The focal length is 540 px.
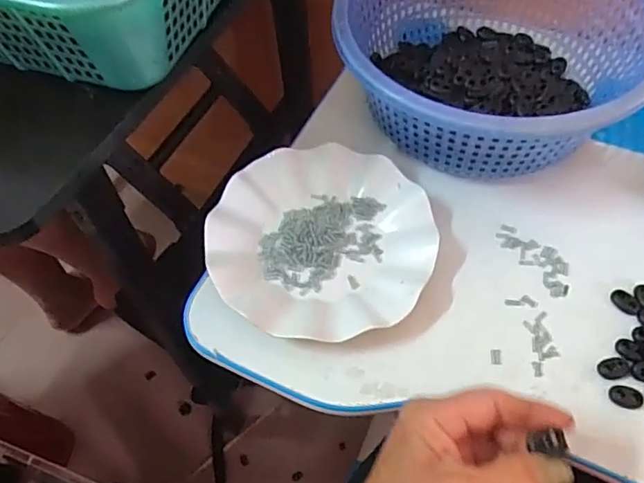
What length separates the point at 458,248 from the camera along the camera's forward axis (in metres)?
0.452

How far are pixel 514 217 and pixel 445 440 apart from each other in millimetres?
238

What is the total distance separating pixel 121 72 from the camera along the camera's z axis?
1.338 feet

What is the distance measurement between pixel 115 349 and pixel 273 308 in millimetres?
830

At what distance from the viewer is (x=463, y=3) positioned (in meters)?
0.587

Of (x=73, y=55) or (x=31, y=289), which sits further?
(x=31, y=289)

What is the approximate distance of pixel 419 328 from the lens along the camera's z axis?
1.370 ft

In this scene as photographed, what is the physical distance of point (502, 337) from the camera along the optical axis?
408mm

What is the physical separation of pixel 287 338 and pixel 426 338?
4.18 inches

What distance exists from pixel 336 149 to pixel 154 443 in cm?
76.7

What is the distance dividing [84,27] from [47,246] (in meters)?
0.711

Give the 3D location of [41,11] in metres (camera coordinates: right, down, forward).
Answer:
(-0.179, -0.147, 0.346)

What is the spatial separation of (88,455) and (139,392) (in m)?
0.139

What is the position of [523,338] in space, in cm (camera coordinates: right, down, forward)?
(15.1, 7.2, 40.7)

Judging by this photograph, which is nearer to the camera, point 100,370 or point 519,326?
point 519,326

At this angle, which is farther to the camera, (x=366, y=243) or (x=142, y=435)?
(x=142, y=435)

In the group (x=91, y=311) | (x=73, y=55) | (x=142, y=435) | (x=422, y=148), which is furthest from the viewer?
(x=91, y=311)

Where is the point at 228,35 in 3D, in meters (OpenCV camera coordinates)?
(-0.111, -0.244, 0.643)

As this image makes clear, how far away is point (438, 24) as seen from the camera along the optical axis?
23.47 inches

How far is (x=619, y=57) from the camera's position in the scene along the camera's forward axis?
0.500 meters

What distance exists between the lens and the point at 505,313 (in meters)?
0.419

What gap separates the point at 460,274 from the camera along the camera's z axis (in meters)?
0.440

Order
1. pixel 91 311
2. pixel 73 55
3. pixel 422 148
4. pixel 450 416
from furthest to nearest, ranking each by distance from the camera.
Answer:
1. pixel 91 311
2. pixel 422 148
3. pixel 73 55
4. pixel 450 416
